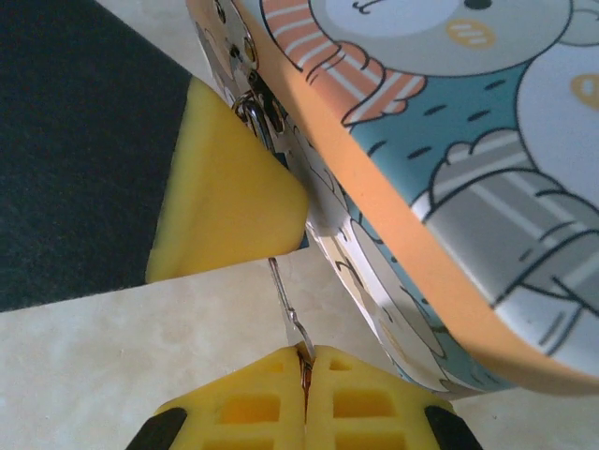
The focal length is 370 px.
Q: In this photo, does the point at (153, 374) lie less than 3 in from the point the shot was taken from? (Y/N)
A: N
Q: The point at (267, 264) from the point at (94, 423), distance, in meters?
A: 0.080 m
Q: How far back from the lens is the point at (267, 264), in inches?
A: 5.5 in
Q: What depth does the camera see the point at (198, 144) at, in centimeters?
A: 6.1 cm
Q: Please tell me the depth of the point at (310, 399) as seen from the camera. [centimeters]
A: 6.7 cm
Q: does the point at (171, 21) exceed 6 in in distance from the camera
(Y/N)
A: Y
